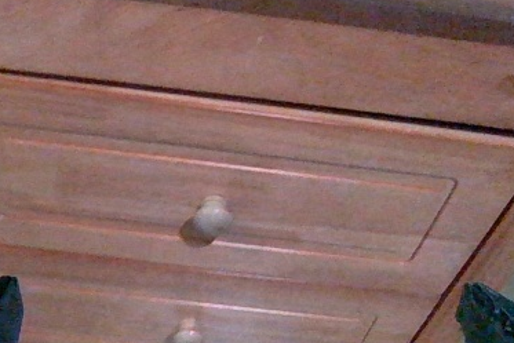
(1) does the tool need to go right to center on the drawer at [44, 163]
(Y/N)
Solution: N.
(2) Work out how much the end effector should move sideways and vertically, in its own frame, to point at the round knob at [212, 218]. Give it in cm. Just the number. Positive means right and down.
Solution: [0.6, 11.9]
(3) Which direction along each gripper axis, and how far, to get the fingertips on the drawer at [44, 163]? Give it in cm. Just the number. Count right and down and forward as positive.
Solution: [-9.9, 9.1, 22.8]
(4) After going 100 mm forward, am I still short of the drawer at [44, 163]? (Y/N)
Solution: Y.
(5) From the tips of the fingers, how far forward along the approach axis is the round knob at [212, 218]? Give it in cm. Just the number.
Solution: 20.8
